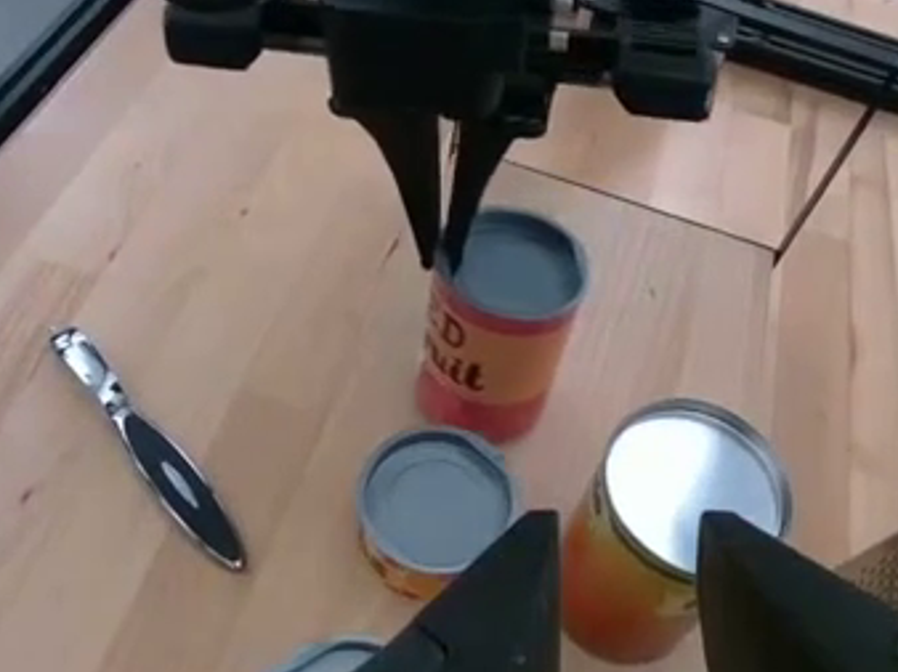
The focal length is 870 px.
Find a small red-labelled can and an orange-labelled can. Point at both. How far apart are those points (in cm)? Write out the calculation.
Small red-labelled can: at (503, 304), depth ~ 34.4 cm
Orange-labelled can: at (692, 466), depth ~ 30.0 cm
Gap in the image plane ~ 9.1 cm
Depth gap = 34.4 - 30.0 = 4.4 cm
Total distance = sqrt(gap in the image plane**2 + depth gap**2) = sqrt(9.1**2 + 4.4**2) = 10.1 cm
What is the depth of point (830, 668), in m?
0.067
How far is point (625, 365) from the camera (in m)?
0.442
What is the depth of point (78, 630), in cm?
36.2
